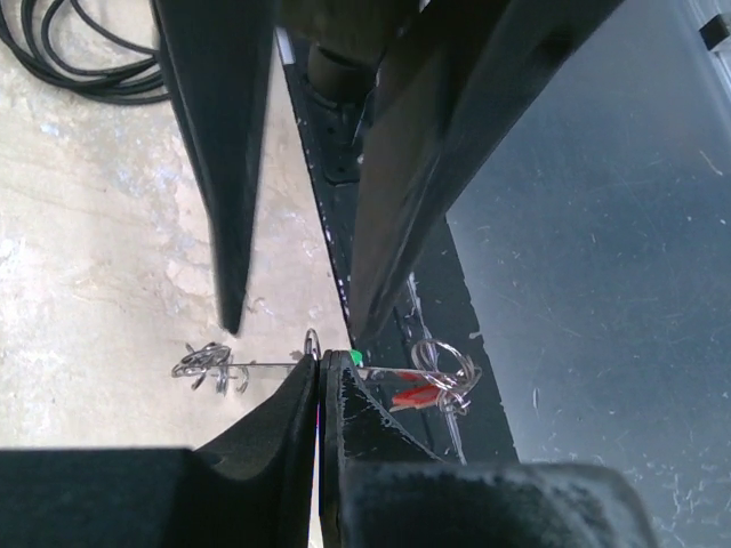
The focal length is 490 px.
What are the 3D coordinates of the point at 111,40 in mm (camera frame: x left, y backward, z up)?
(216, -410, 198)

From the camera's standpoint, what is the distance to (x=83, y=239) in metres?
0.382

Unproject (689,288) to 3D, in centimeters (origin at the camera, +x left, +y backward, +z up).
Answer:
(-32.4, -49.5, -1.4)

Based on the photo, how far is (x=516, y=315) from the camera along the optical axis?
44.3cm

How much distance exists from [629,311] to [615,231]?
8.1 cm

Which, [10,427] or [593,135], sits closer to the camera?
[10,427]

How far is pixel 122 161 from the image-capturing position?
1.334 feet

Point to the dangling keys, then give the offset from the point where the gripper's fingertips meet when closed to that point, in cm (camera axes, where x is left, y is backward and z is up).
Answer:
(440, 373), offset (-7.3, -26.0, -5.7)

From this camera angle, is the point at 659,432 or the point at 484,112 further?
the point at 659,432

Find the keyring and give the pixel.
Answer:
(201, 360)

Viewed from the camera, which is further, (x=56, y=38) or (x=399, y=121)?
(x=56, y=38)

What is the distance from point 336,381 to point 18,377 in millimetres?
338

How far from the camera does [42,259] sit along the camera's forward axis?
0.371 metres

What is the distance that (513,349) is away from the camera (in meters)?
0.433

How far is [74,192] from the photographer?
15.36 inches

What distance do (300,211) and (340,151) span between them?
0.226ft

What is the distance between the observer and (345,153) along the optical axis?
0.448 m

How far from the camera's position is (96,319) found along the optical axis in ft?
1.207

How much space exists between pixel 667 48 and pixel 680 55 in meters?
0.018
